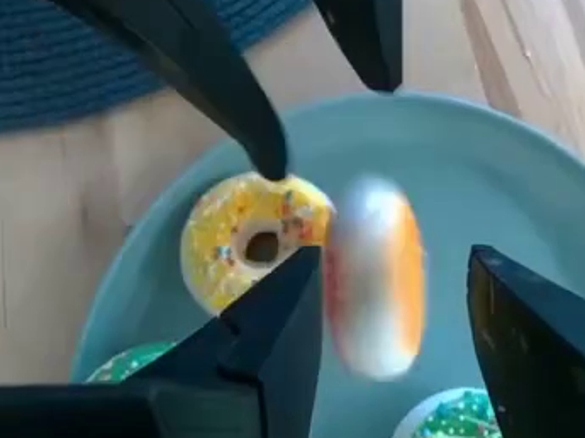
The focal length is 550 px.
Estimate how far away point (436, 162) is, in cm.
19.4
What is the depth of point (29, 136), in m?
0.187
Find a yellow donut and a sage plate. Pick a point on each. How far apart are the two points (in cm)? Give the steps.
Yellow donut: pixel (258, 216), depth ≈ 17.0 cm
Sage plate: pixel (499, 187), depth ≈ 19.5 cm
Offset across the image ≈ 8.2 cm
Depth offset = 19.5 - 17.0 = 2.5 cm
Total distance = √(offset across the image² + depth offset²) = √(8.2² + 2.5²) = 8.6 cm
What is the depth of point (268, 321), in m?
0.072
